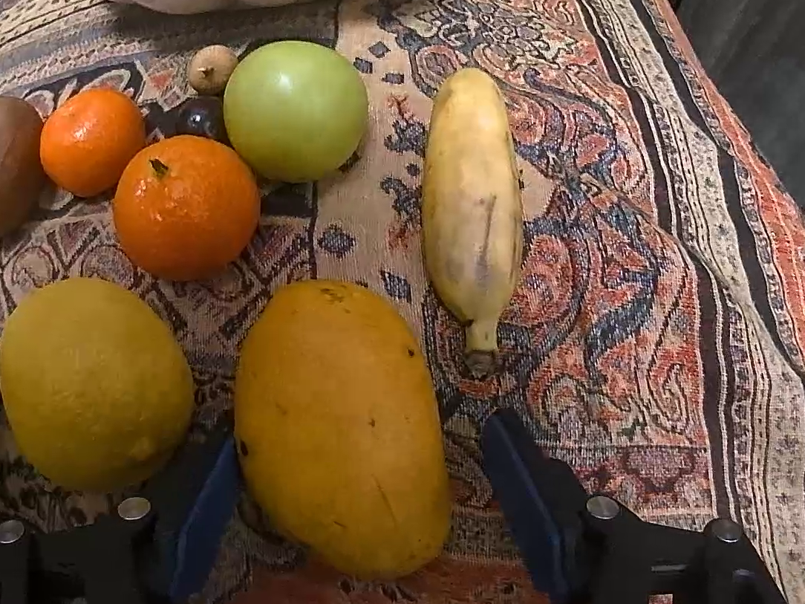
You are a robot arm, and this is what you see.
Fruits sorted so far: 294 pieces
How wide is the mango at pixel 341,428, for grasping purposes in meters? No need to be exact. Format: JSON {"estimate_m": 0.05}
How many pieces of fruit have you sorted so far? I have sorted 294 pieces of fruit so far.
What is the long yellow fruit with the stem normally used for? Eating
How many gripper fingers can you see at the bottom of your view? Two
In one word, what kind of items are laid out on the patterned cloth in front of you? Fruit
